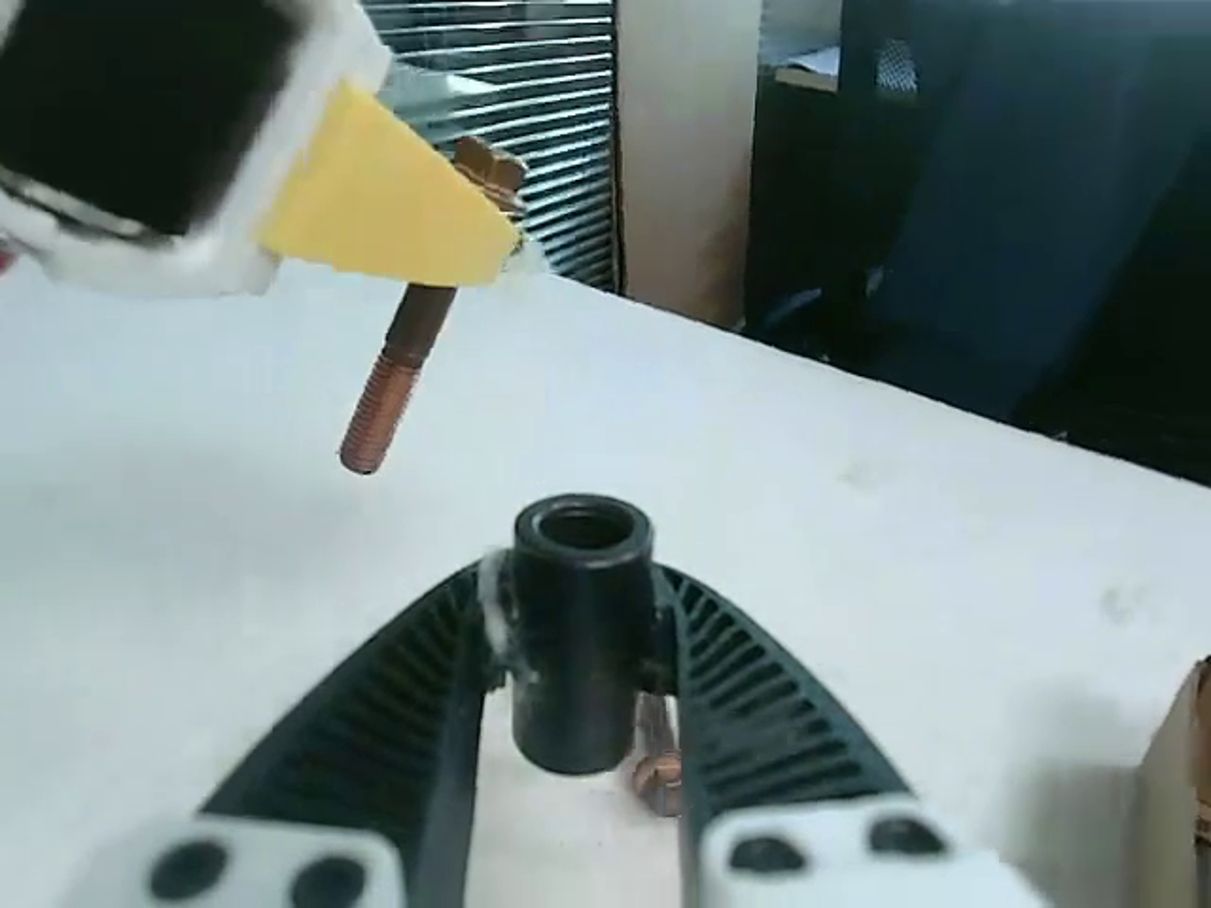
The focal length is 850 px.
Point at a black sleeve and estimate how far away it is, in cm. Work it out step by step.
Position in the image: (578, 627)
Edge pixels: (573, 494), (573, 774)
Apparent size = 774 - 494 = 280 px
True size ~ 4.1 cm
Depth = focal length * true size / apparent size = 850 * 4.1 / 280 = 12.4 cm
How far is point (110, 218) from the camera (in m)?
0.084
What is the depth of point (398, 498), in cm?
34.5
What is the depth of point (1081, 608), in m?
0.322
